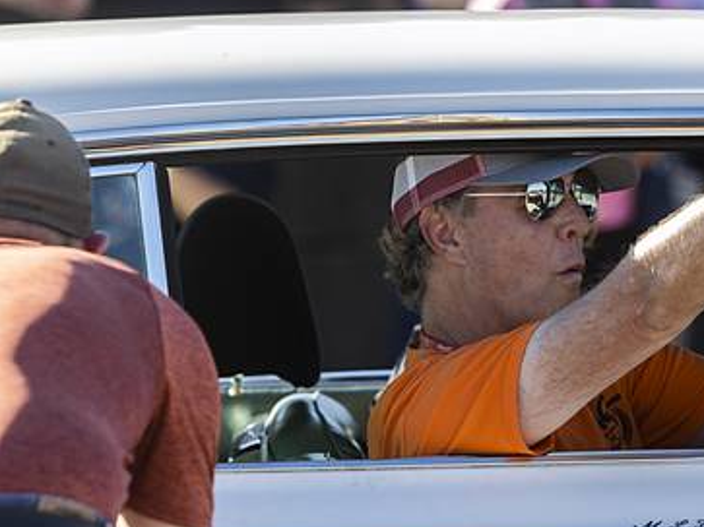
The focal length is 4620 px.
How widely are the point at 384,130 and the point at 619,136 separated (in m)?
0.38

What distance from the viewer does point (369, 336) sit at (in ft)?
50.6

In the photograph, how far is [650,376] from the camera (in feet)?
27.8

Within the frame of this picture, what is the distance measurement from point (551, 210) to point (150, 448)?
2.01 metres

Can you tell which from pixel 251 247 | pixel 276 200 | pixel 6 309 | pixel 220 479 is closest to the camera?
pixel 6 309

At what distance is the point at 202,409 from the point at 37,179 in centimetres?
38

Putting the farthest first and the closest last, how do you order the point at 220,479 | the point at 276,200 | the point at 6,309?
1. the point at 276,200
2. the point at 220,479
3. the point at 6,309

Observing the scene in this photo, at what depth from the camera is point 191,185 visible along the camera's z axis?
38.0 feet

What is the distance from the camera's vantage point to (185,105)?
7.06 metres

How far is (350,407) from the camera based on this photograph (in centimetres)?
936

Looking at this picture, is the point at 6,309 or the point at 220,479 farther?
the point at 220,479

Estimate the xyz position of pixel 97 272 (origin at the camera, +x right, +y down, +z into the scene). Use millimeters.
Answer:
(-320, 11, 5825)

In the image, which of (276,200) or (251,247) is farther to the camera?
(276,200)

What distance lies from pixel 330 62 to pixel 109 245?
1.68ft

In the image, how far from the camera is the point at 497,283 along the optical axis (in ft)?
26.2

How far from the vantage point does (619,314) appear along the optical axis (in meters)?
7.02

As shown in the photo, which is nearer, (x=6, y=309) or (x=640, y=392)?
(x=6, y=309)

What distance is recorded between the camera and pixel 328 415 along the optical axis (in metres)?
8.26

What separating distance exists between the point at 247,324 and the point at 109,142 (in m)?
1.13

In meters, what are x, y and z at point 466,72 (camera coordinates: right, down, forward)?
(0.18, -0.30, 7.21)

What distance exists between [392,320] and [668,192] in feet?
3.37

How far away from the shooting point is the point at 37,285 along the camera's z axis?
5736mm

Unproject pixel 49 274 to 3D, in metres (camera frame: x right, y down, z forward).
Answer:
(-0.38, 0.01, 5.77)
